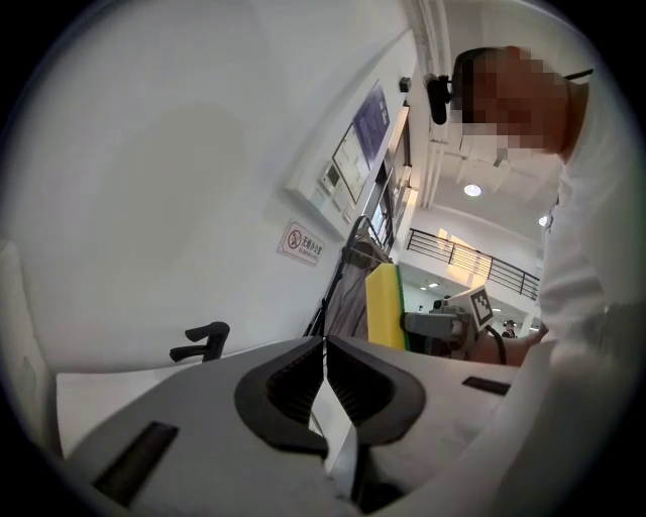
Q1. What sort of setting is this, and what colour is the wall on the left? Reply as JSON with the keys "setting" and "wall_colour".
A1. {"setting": "indoors", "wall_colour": "white"}

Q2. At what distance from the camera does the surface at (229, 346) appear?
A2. Approx. 389 millimeters.

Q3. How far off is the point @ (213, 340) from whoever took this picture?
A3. Approx. 254 millimeters.

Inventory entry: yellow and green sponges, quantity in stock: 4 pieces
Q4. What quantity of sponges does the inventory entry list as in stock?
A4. 4 pieces

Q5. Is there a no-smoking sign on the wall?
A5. Yes, there is.

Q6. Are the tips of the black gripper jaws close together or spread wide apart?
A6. The tips of the black jaws are close together.

